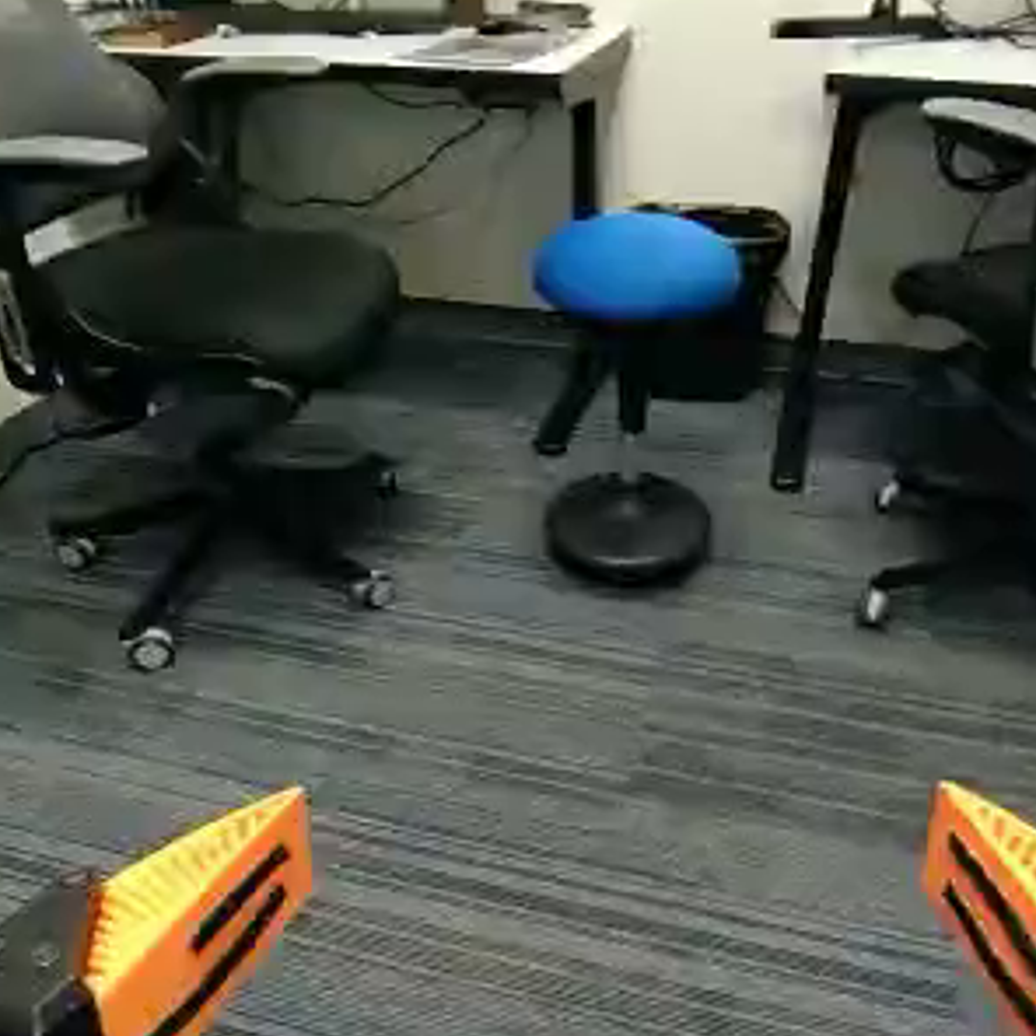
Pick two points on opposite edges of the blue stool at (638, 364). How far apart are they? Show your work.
Real size ≈ 60.2 cm
Edges: (638, 215), (638, 586)
Size in pixels = 586 − 215 = 371 px
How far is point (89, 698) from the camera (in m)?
1.336
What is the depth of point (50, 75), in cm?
115.1
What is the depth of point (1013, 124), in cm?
97.9
